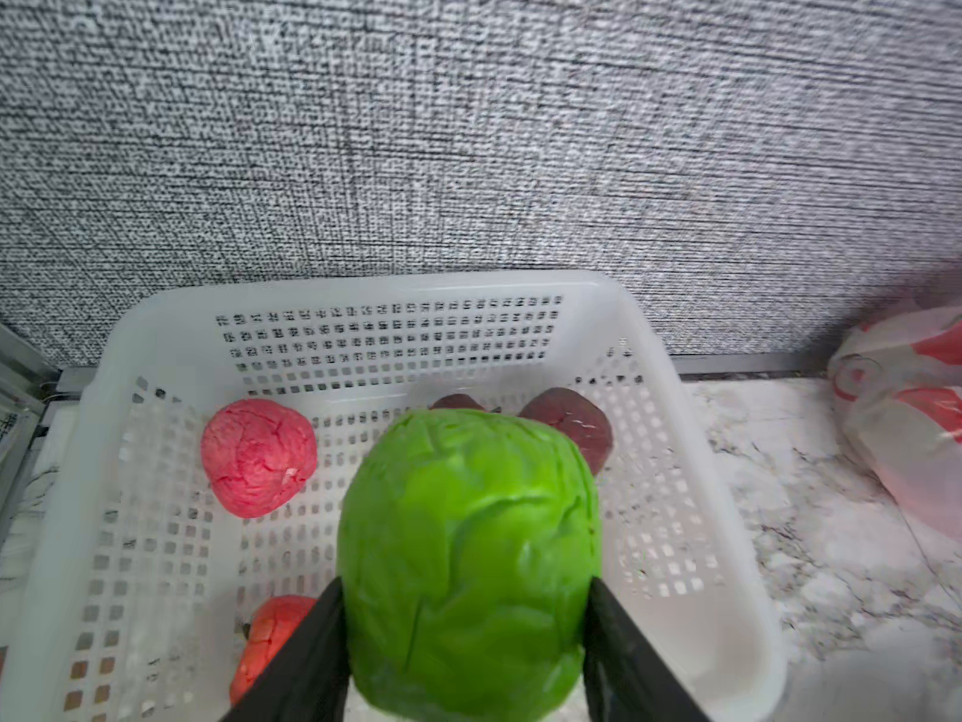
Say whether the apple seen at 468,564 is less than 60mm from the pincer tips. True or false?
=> true
